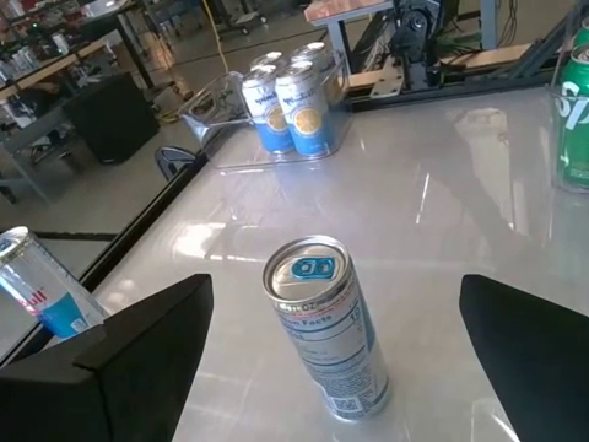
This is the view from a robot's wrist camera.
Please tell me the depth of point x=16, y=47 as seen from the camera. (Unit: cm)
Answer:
roughly 323.5 cm
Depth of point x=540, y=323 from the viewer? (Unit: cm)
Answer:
roughly 7.5 cm
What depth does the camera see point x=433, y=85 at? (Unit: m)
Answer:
roughly 0.627 m
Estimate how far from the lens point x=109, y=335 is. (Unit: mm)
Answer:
roughly 70 mm
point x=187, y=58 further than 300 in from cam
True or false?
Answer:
false
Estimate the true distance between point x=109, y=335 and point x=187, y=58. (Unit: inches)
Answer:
roughly 215.4 in
